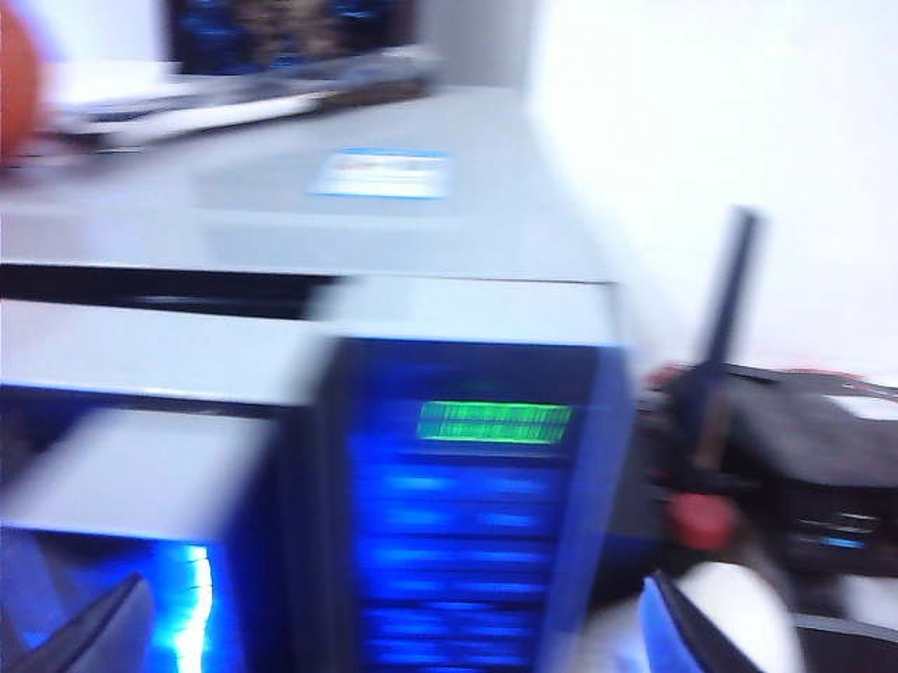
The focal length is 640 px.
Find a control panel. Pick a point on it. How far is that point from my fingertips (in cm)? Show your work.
Where the fingertips would meet: at (397, 582), depth ≈ 9.6 cm
Control panel: at (494, 422), depth ≈ 18.1 cm
Forward = object depth - fingertip depth = 18.1 - 9.6 = 8.5 cm
Right of the fingertips ≈ 2.0 cm
Down from the fingertips ≈ -1.2 cm
Straight-line distance = sqrt(forward^2 + right^2 + down^2) = sqrt(8.5^2 + 2.0^2 + (-1.2)^2) = 8.8 cm
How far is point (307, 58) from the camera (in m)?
0.56
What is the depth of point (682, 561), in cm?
36.3
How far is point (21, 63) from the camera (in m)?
0.22
